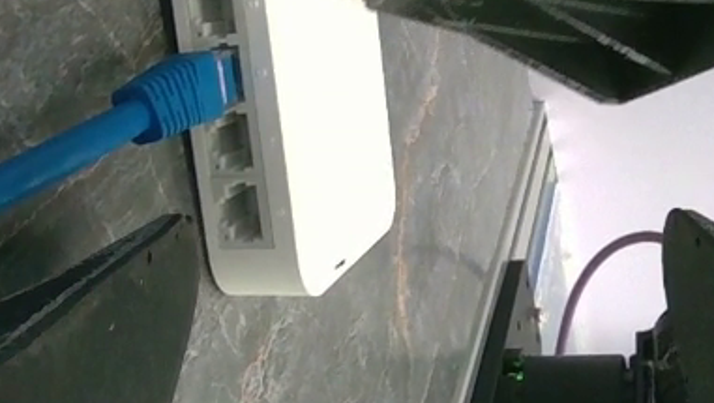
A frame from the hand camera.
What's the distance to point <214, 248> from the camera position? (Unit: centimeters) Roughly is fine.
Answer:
19 cm
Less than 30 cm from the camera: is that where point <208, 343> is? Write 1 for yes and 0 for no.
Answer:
1
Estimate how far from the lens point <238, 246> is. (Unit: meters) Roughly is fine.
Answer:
0.18 m
